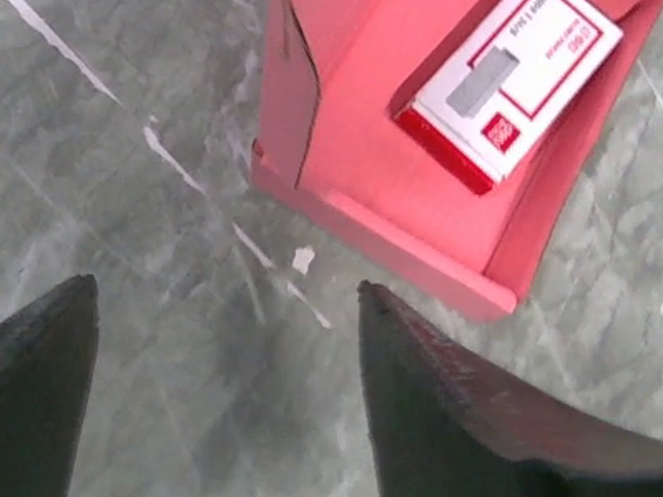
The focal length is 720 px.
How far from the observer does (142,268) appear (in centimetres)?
20.8

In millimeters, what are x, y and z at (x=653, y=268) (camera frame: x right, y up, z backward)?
(104, -6, -245)

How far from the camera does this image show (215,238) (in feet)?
0.703

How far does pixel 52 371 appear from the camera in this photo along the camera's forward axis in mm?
121

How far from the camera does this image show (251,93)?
0.226m

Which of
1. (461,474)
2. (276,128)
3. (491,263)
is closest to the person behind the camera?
(461,474)

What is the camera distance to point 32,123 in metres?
0.208

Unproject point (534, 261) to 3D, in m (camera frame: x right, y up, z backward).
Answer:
(0.056, -0.003, -0.210)

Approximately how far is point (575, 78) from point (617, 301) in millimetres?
72

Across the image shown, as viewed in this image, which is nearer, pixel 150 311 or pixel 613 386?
pixel 150 311

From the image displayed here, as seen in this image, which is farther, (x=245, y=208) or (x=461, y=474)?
(x=245, y=208)

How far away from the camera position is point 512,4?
23.3cm

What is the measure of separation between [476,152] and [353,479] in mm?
102

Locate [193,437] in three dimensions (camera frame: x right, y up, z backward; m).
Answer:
(-0.039, -0.053, -0.202)

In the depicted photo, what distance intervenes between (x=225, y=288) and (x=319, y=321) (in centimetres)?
3.0

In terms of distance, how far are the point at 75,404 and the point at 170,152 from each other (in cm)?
10.0

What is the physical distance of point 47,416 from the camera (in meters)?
0.119

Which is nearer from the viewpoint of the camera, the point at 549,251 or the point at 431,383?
the point at 431,383

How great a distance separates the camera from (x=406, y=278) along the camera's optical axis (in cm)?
22.4

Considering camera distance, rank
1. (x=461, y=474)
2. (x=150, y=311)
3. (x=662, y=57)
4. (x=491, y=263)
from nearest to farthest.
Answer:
(x=461, y=474) < (x=150, y=311) < (x=491, y=263) < (x=662, y=57)

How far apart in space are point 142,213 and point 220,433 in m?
0.068

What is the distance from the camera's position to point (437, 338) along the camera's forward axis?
0.367 feet

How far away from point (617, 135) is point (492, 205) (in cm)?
5.5
